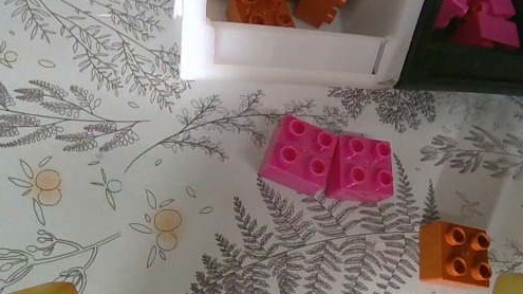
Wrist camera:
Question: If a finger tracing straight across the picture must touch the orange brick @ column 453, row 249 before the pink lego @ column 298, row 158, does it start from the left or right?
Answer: right

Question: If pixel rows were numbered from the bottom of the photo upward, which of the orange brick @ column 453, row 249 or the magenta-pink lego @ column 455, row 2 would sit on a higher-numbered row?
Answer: the magenta-pink lego

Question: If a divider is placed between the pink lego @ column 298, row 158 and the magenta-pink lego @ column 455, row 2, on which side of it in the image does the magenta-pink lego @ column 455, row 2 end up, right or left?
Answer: right

